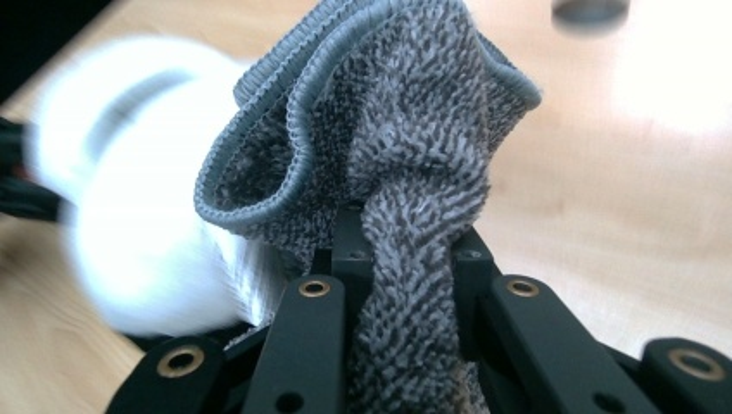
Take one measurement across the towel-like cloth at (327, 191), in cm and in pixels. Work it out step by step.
Physical size: about 6.5 cm
Endpoints: (202, 169), (476, 218)
Size in pixels = sqrt((476 - 202)^2 + (218 - 169)^2) = 278 px
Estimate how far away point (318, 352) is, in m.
0.055
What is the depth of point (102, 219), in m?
0.155
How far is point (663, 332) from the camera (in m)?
0.168
